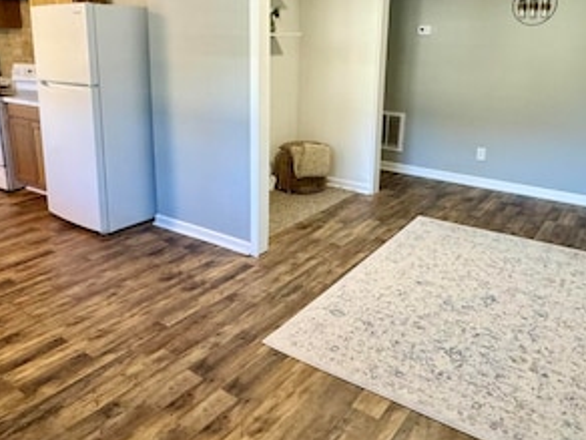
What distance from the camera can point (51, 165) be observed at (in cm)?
379

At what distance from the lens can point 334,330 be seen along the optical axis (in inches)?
105

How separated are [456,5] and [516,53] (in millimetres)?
716

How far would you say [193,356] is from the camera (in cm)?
242

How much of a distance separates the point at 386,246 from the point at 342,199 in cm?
107

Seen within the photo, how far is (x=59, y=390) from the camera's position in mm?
2165

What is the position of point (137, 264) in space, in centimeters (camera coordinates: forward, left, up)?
(326, 103, -26)

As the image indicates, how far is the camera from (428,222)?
4121 mm

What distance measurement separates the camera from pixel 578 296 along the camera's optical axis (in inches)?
121

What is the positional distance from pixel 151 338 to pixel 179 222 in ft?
4.57

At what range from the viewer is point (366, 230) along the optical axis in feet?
13.0

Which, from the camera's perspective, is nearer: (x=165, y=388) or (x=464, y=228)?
(x=165, y=388)

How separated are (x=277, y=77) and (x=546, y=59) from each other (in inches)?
93.5

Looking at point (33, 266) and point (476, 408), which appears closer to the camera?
point (476, 408)

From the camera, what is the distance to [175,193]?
375cm

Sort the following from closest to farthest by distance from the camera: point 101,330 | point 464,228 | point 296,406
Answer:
point 296,406 → point 101,330 → point 464,228

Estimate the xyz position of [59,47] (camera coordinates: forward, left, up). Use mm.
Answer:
(3323, 1668, 1235)

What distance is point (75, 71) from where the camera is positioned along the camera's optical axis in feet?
10.8

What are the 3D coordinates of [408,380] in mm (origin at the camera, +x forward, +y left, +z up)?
(2338, -491, -678)

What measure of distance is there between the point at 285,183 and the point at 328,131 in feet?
2.25

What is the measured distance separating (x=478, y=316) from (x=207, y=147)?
6.47 feet

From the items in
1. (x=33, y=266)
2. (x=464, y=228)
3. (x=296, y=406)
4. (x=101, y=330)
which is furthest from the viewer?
(x=464, y=228)
